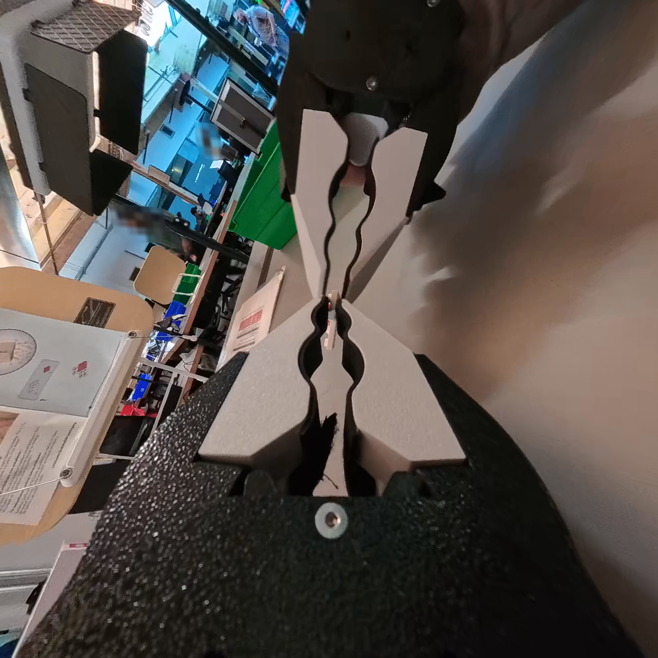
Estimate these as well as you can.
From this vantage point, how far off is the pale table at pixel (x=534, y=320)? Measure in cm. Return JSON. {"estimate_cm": 13.7}
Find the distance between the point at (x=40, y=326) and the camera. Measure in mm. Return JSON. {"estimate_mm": 400}
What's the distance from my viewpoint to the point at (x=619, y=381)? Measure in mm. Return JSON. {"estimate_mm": 106}
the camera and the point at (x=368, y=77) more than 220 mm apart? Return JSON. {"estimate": false}
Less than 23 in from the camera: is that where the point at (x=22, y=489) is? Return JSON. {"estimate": true}
